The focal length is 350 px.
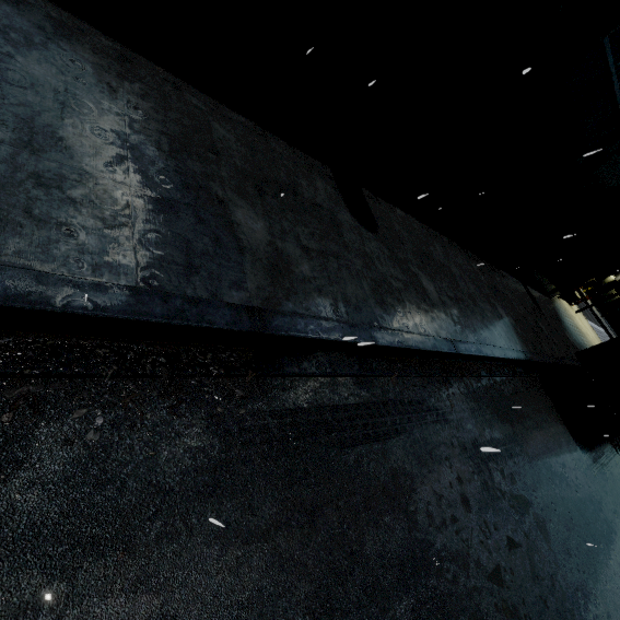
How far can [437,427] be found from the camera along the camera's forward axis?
581 cm

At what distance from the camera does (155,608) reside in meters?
2.24

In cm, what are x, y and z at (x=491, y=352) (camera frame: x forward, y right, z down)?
(870, 442, 105)

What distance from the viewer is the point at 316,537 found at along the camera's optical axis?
3292mm

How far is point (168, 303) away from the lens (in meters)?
3.15

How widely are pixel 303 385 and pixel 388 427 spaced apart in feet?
5.12

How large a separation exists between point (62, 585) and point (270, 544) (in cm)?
153

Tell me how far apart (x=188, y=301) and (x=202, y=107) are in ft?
12.3

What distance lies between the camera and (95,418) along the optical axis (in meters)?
2.55

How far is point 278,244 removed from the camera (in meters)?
4.89

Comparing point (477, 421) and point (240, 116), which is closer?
point (240, 116)

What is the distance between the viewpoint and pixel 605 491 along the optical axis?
10142 millimetres

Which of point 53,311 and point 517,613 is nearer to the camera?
point 53,311

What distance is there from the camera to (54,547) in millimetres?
2057

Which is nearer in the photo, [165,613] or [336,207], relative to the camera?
[165,613]

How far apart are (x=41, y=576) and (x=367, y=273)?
5558 mm

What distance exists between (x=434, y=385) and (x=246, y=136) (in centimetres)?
549

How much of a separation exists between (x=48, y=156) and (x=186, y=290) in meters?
1.69

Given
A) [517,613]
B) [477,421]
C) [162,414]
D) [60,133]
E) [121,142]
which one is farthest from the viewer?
[477,421]

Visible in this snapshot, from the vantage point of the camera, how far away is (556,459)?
8772 millimetres

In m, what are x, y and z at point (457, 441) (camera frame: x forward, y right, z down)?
(6.00, 2.50, 2.23)

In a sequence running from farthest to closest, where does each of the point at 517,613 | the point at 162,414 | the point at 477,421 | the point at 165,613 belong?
the point at 477,421
the point at 517,613
the point at 162,414
the point at 165,613

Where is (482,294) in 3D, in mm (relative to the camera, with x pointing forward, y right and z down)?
(11137, 5375, -472)
